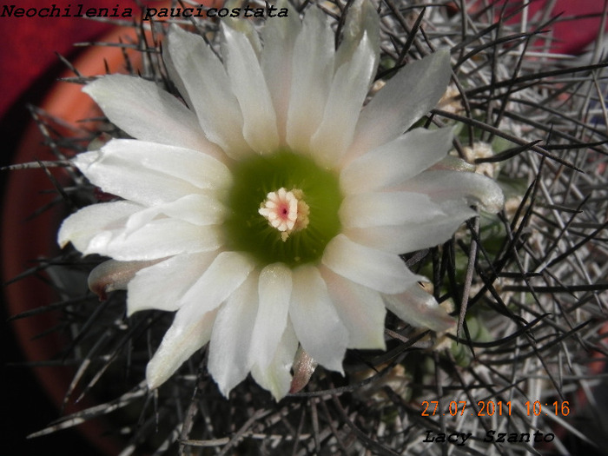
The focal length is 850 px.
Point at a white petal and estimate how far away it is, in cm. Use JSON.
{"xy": [152, 171], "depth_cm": 8.6}
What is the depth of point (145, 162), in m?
0.08
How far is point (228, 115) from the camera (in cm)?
8.8
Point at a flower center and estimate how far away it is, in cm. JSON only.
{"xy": [282, 208], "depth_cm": 9.3}
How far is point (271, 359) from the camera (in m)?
0.08
